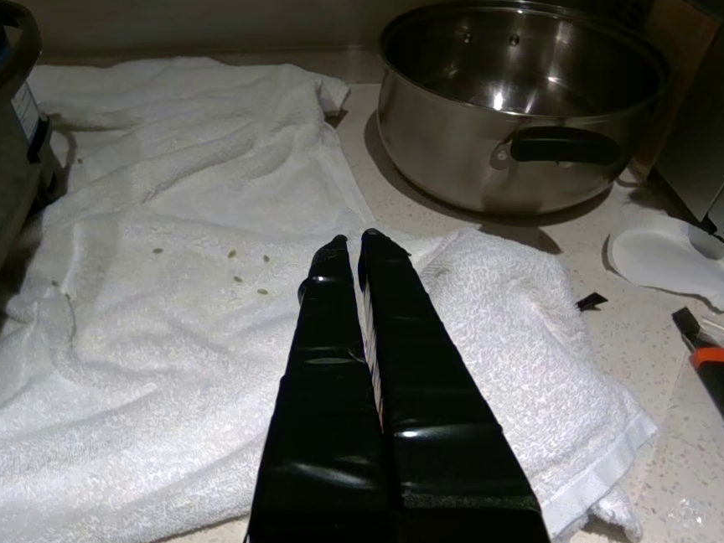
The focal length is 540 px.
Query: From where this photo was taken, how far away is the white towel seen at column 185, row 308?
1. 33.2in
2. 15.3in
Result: 2. 15.3in
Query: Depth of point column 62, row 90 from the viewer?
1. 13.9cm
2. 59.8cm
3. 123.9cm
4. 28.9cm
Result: 2. 59.8cm
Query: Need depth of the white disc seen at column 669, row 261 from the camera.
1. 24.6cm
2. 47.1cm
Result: 2. 47.1cm
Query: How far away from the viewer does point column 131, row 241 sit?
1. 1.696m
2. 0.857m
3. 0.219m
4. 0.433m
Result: 4. 0.433m
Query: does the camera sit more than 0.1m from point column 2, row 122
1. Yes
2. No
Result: 1. Yes
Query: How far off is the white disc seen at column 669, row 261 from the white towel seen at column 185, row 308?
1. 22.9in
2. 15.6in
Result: 2. 15.6in
